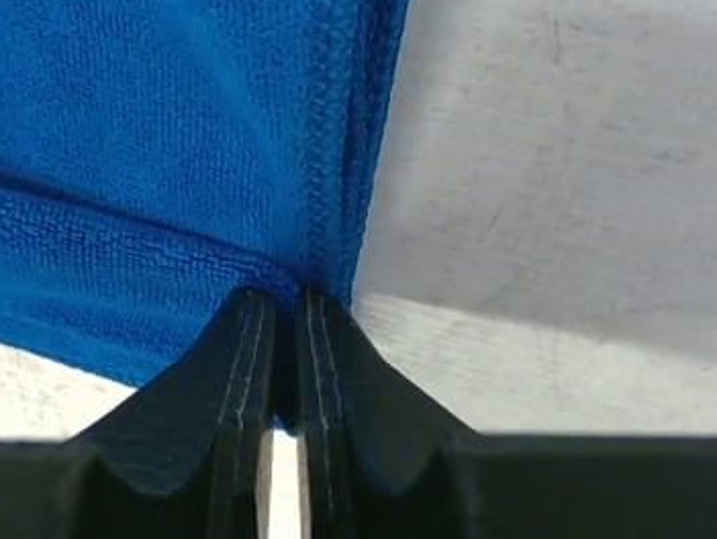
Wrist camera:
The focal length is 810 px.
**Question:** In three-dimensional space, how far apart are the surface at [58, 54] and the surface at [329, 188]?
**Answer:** about 2.2 inches

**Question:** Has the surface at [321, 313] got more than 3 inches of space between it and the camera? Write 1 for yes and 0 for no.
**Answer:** 1

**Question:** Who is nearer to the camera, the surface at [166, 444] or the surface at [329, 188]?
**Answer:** the surface at [166, 444]

